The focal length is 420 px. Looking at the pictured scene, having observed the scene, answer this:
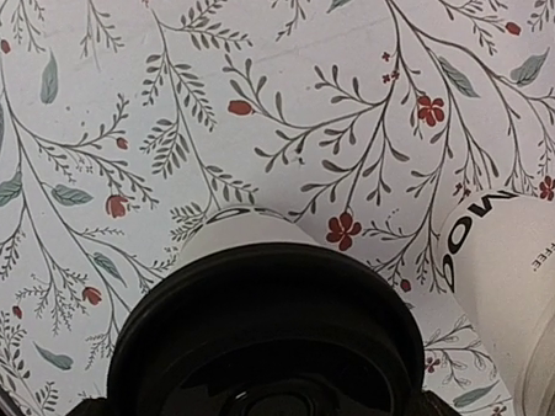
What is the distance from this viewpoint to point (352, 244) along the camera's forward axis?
213 millimetres

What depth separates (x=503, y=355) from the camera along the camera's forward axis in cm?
12.9

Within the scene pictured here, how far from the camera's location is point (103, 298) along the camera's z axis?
21.6 cm

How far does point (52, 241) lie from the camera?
0.676 ft

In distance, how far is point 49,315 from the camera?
8.60 inches

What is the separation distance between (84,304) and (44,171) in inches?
3.08

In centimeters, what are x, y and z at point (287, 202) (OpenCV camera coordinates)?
(0.5, -0.3, 20.6)

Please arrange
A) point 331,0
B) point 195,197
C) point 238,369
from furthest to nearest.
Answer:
1. point 195,197
2. point 331,0
3. point 238,369

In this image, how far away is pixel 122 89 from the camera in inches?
7.37

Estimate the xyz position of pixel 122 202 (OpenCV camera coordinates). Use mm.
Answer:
(-78, -3, 202)

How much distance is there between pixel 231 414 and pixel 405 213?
0.480 feet

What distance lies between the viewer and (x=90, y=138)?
19.3cm

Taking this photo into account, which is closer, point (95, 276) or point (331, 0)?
point (331, 0)

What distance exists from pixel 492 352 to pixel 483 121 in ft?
0.38

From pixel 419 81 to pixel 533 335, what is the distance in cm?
13.0

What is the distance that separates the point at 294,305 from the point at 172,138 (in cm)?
12.7

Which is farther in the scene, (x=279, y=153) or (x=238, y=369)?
(x=279, y=153)

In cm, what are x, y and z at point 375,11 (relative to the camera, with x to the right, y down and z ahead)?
(4.8, -9.3, 18.2)

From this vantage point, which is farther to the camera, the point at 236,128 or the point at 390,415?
the point at 236,128

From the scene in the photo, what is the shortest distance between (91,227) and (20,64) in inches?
3.75

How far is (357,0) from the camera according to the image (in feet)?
0.59

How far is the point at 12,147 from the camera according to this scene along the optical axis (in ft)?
0.63

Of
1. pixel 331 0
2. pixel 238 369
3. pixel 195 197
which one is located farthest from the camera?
pixel 195 197
